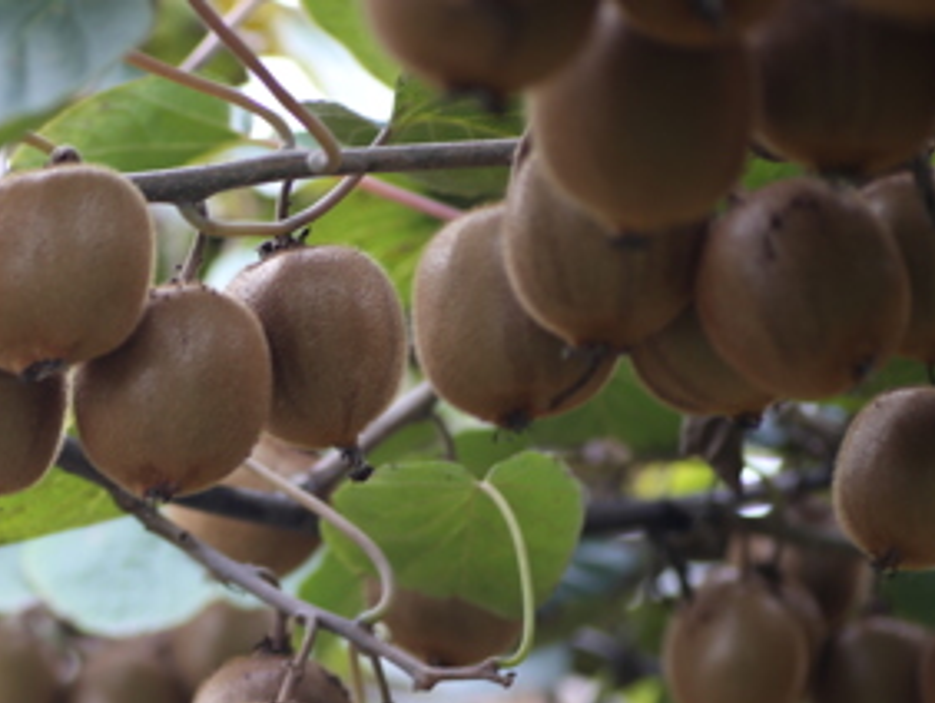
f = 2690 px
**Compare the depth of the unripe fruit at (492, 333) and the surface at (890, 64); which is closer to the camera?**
surface at (890, 64)

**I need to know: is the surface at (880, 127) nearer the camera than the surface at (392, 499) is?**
Yes

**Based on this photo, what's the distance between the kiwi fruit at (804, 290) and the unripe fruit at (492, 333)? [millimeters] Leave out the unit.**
85

